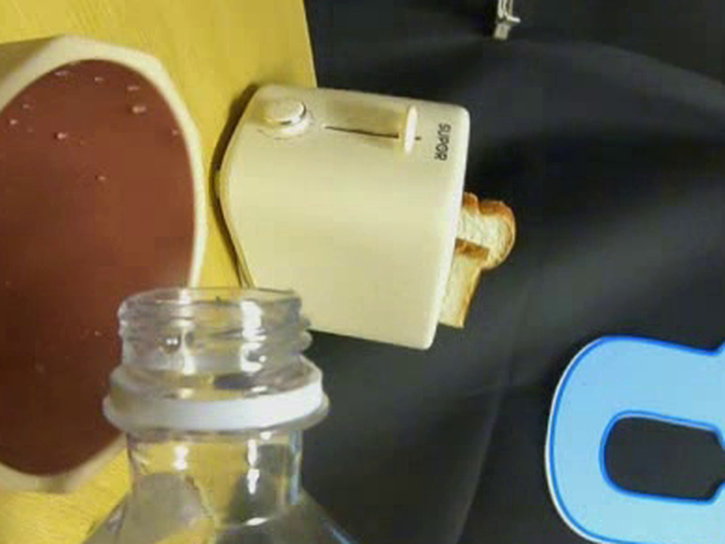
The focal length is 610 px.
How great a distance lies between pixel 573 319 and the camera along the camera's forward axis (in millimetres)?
758

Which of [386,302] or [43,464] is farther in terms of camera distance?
[386,302]

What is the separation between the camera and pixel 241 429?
0.274 ft

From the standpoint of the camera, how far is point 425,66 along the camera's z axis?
1.034 m

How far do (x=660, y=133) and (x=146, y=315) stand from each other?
1.090 meters

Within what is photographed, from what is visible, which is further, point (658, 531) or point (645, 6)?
point (645, 6)

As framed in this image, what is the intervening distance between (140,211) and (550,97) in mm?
1012

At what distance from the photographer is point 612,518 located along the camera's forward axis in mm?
612

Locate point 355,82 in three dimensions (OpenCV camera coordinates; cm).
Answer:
(0.1, -37.6, 101.6)

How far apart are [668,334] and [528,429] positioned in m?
0.260

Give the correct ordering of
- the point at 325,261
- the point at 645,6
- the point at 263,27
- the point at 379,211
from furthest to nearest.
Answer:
the point at 645,6, the point at 263,27, the point at 325,261, the point at 379,211

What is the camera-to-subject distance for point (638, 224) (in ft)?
2.790

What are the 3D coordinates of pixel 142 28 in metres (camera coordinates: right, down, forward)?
(-0.112, -0.160, 0.301)

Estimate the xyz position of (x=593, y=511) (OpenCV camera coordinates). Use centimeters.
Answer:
(28.0, 29.5, 61.8)

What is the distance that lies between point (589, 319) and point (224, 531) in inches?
29.39

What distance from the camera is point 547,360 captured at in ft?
2.380

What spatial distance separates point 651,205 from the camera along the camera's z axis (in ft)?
2.860

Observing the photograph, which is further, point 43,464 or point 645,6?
point 645,6

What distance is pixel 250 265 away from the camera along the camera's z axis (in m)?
0.450

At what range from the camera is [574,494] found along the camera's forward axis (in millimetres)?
630

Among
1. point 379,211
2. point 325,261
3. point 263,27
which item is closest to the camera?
point 379,211

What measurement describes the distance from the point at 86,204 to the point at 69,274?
1.7 centimetres

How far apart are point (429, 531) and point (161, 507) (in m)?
0.600
